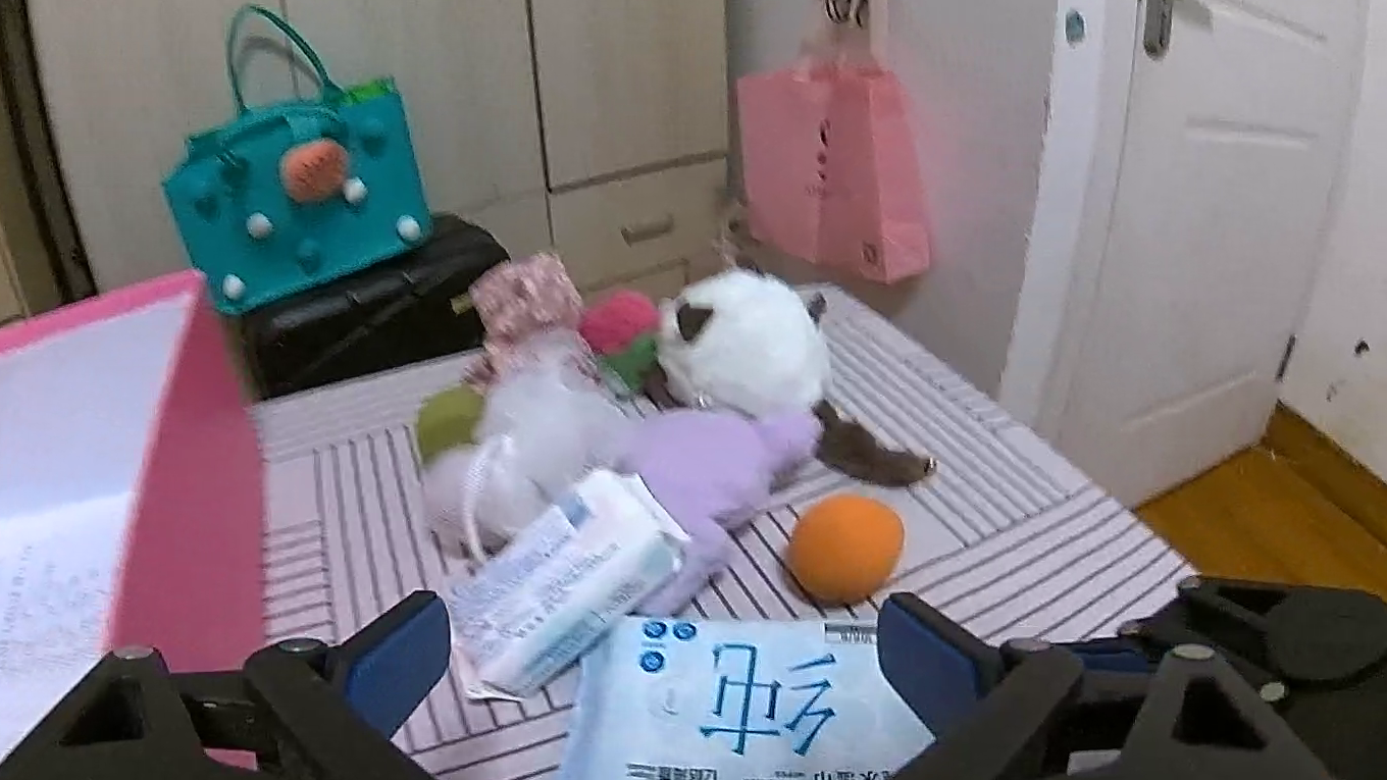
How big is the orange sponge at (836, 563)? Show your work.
Actual size ~ 4.1 cm
Edge pixels: (818, 600), (870, 497)
Apparent size = sqrt((870 - 818)**2 + (600 - 497)**2) = 115 px
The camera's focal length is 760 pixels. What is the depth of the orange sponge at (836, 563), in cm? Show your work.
Distance = focal length * actual size / apparent size = 760 * 4.1 / 115 = 27.1 cm
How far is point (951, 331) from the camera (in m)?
0.913
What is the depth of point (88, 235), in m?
0.774
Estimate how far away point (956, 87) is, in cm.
76.7
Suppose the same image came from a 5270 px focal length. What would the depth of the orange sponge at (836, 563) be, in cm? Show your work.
Distance = focal length * actual size / apparent size = 5270 * 4.1 / 115 = 187.9 cm
